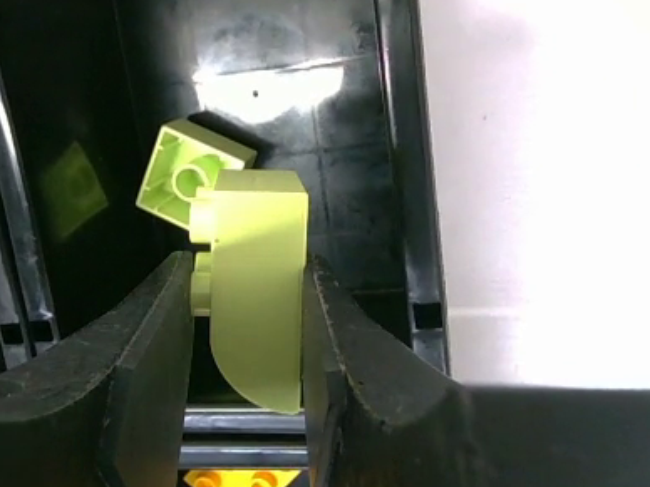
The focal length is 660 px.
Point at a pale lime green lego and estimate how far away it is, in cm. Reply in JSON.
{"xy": [188, 158], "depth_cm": 22.9}
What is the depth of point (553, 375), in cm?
24.3
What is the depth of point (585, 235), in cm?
22.8
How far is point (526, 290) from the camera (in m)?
0.237
